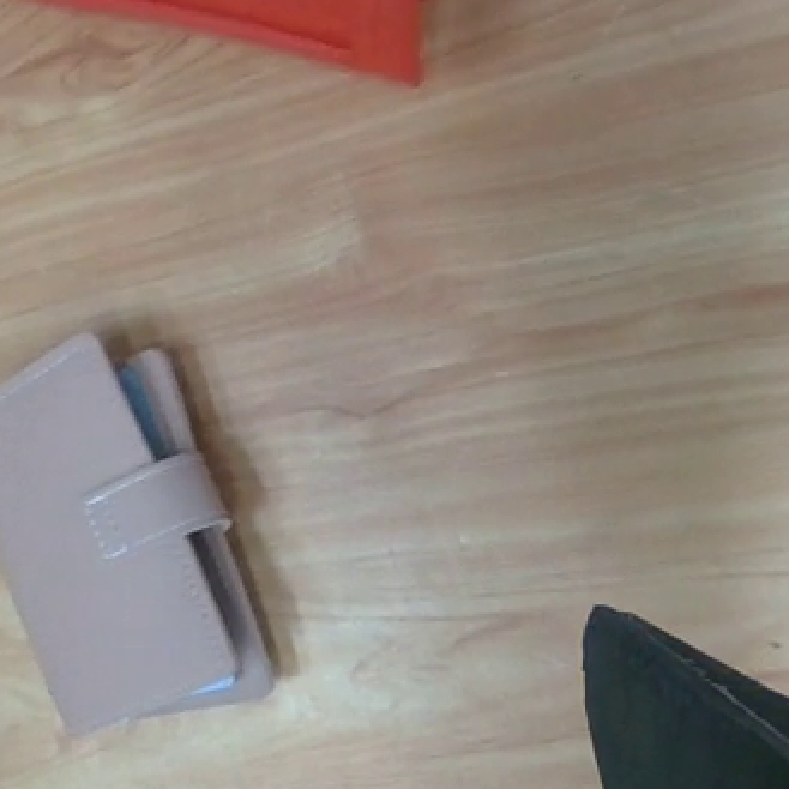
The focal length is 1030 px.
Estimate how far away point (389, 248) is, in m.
0.268
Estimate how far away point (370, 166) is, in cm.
26.7
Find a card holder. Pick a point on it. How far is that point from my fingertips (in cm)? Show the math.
Where the fingertips would meet: at (236, 632), depth ≈ 14.9 cm
Card holder: at (87, 476), depth ≈ 29.4 cm
Forward = object depth - fingertip depth = 29.4 - 14.9 = 14.5 cm
Right of the fingertips ≈ -4.8 cm
Down from the fingertips ≈ -2.7 cm
Straight-line distance = √(forward² + right² + down²) = √(14.5² + (-4.8)² + (-2.7)²) = 15.5 cm
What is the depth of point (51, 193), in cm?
30.6
